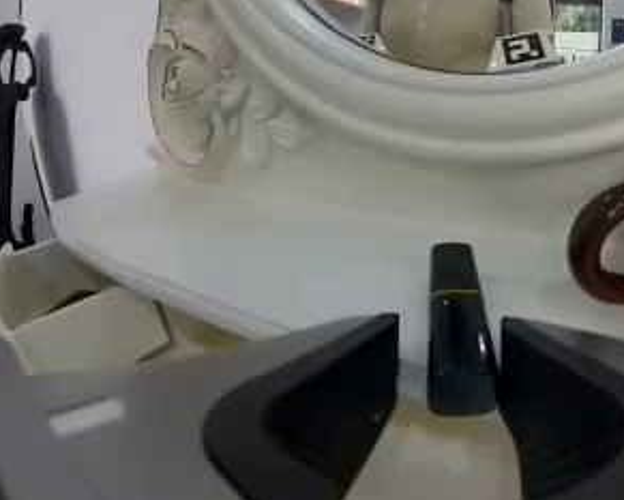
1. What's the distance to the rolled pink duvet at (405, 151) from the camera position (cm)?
The camera can't see the rolled pink duvet from here.
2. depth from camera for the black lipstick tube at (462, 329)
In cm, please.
Around 10.2 centimetres.
